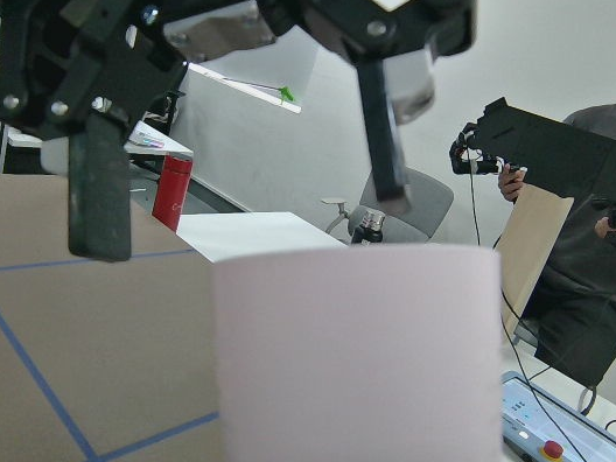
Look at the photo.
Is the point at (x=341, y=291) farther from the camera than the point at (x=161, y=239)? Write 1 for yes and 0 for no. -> 0
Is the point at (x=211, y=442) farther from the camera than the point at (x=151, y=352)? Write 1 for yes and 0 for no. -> 0
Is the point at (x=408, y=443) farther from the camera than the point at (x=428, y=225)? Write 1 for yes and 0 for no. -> 0
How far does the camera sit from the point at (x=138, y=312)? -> About 81.3 cm
